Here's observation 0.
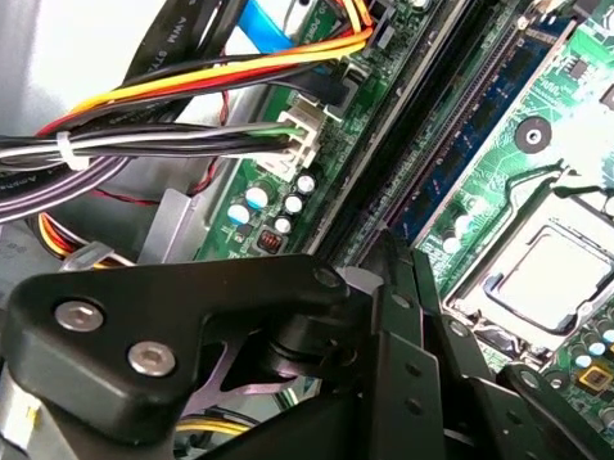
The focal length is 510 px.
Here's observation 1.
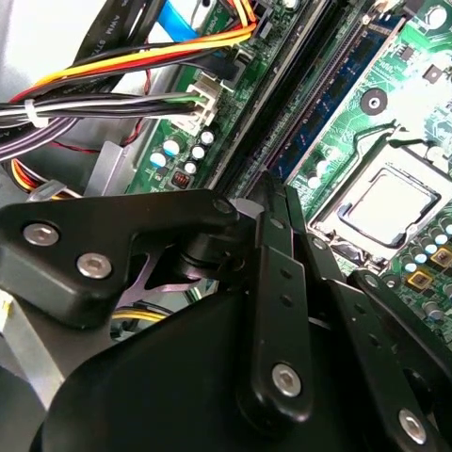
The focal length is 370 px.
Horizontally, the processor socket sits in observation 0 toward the right.
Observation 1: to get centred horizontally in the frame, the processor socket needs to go left.
